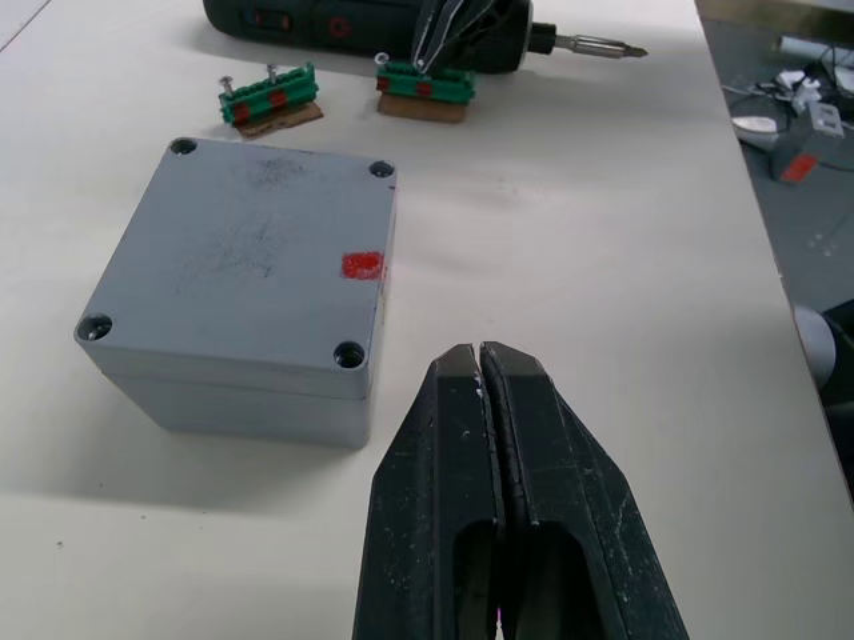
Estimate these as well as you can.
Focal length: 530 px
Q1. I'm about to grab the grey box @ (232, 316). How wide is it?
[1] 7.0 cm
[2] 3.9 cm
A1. 1

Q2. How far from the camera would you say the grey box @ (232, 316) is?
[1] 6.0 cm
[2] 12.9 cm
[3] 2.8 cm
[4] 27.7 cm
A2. 2

